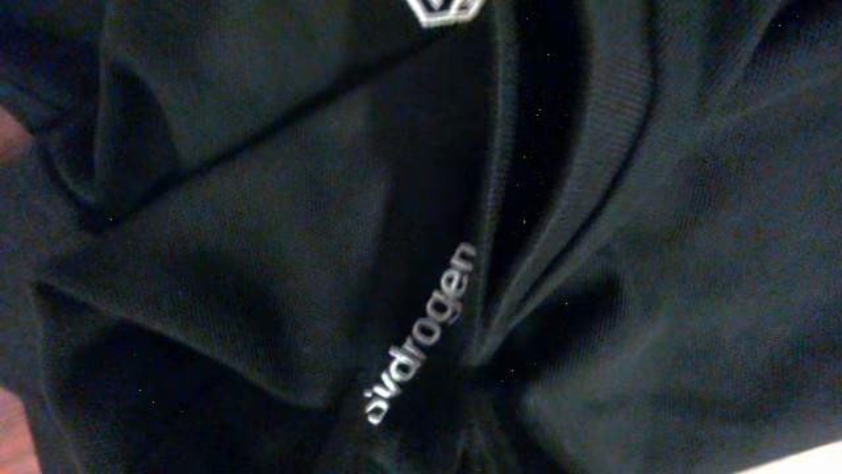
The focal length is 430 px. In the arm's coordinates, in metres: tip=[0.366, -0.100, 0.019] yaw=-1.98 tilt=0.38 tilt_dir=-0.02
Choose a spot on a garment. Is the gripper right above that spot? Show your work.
Garment: at (287, 144)
Where the gripper would land: (426, 365)
Offset right in the picture: about -0.040 m
Offset up in the picture: about 0.056 m
Picture right, in the arm's axes = (cos(yaw), sin(yaw)) = (cos(-1.98), sin(-1.98)) = (-0.398, -0.917)
Picture up, in the arm's axes = (-sin(yaw), cos(yaw)) = (0.917, -0.398)
Move = offset right * picture right + offset up * picture up = -0.040 * (-0.398, -0.917) + 0.056 * (0.917, -0.398) = (0.067, 0.014) m
New position = tip + move = (0.366, -0.100) + (0.067, 0.014) = (0.433, -0.086) m
Distance to move = sqrt(0.067^2 + 0.014^2) = 0.068 m
Lined up (within 0.02 m)? 0.068 >= 0.02, so no
